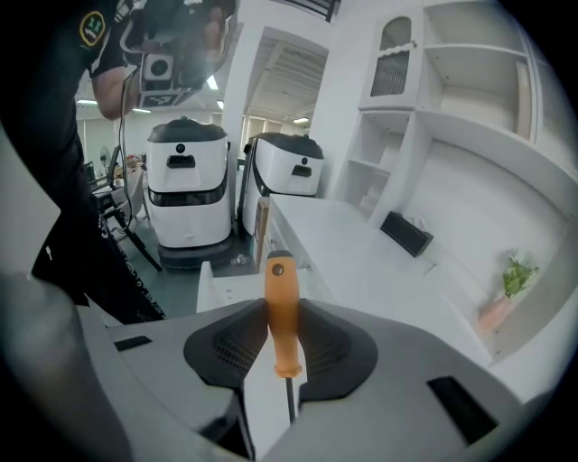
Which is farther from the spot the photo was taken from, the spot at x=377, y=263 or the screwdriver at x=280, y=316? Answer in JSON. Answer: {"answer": "spot at x=377, y=263"}
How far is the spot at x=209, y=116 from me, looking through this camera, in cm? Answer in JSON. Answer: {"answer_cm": 298.4}
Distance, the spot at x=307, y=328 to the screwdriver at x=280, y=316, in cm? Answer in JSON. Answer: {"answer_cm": 2.4}
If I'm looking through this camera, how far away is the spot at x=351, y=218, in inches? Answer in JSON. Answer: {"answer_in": 23.0}
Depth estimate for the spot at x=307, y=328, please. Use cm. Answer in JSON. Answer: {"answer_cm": 9.2}
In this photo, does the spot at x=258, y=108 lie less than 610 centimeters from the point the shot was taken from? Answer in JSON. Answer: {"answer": true}
